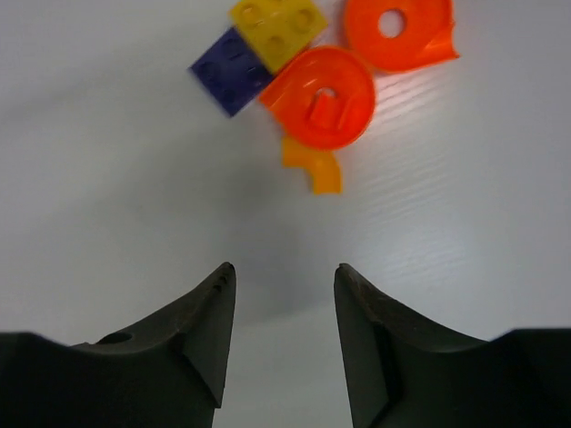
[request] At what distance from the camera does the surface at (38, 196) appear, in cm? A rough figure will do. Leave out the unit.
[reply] 21
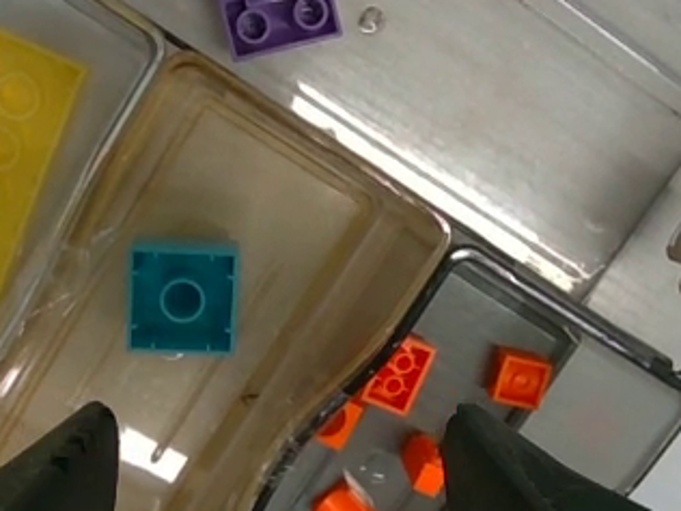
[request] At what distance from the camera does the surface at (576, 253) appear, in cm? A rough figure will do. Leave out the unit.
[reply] 28
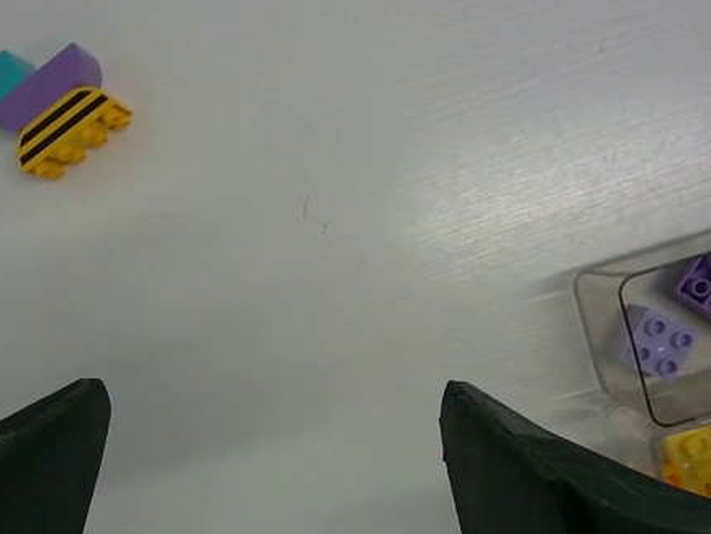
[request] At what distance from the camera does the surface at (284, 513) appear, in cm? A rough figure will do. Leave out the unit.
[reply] 37
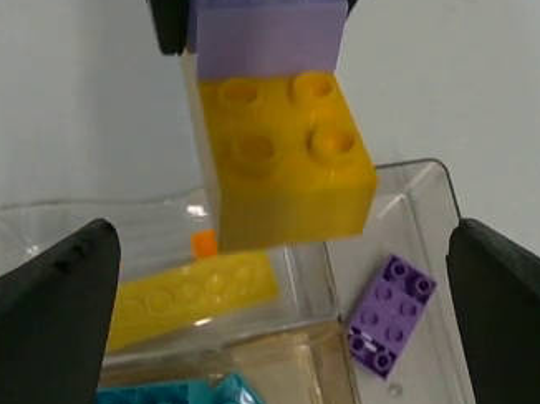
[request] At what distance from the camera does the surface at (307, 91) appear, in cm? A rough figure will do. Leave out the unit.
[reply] 14
